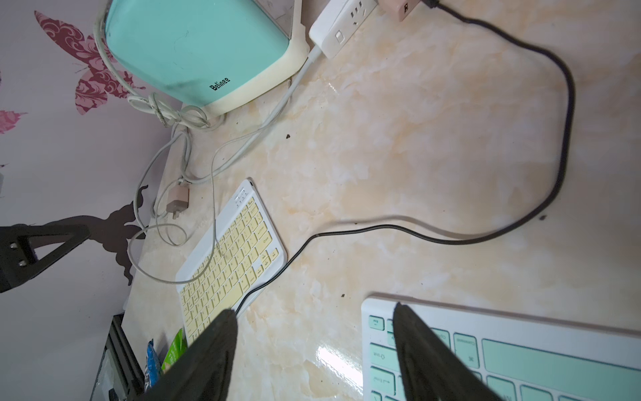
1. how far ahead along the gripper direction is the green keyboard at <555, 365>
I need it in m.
The remaining forward travel before the fingers are even with the green keyboard at <555, 365> is 0.019 meters.
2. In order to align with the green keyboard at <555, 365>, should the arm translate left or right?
The green keyboard at <555, 365> lies to the gripper's right.
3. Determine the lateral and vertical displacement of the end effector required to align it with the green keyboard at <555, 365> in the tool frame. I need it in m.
To line the gripper up with the green keyboard at <555, 365> in its own frame, it should move 0.151 meters right and 0.064 meters down.
